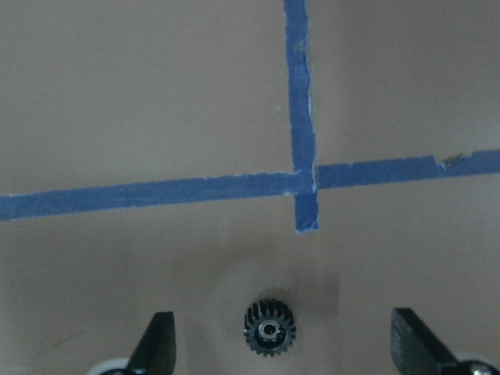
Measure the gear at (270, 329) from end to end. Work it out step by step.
Physical size ≈ 2.3 cm
Opposite edges: (270, 299), (270, 355)
Size in the image = 355 - 299 = 56 px
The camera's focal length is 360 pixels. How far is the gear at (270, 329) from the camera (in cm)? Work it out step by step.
Distance = focal length · physical size / size in the image = 360 · 2.3 / 56 = 14.8 cm
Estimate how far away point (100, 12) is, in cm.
13.4
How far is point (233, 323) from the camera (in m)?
0.160
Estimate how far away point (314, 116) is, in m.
0.145
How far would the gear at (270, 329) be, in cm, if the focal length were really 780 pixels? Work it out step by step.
Distance = focal length · physical size / size in the image = 780 · 2.3 / 56 = 32.0 cm
